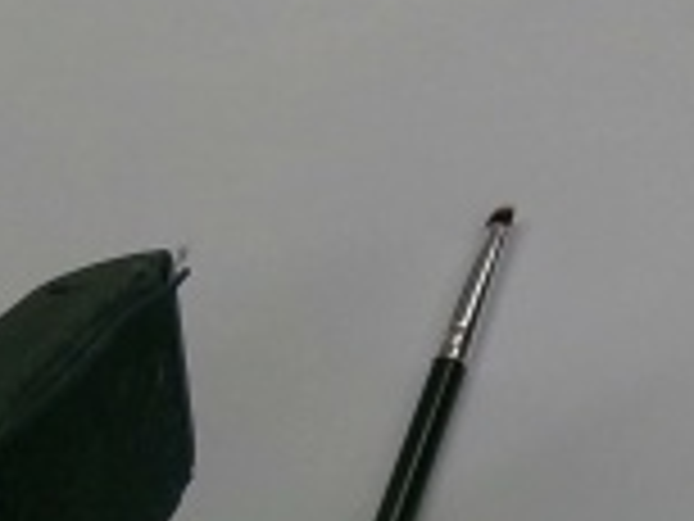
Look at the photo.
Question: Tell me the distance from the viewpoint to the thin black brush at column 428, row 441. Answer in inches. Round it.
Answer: 8 inches.

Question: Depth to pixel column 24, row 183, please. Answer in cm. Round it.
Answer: 27 centimetres.

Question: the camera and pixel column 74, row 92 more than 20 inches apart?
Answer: No.

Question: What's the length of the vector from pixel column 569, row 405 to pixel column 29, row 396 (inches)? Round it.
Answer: 6 inches.

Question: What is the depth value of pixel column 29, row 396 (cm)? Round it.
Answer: 7 centimetres.

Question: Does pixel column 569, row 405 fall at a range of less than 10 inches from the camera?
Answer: Yes.

